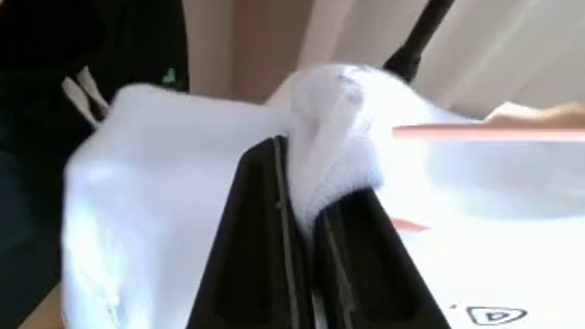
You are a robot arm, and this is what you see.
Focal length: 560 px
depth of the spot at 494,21 About 965 mm.
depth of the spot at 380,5 About 892 mm.
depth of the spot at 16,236 About 372 mm.
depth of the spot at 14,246 About 379 mm.
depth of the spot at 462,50 About 1040 mm.
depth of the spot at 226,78 About 1015 mm.
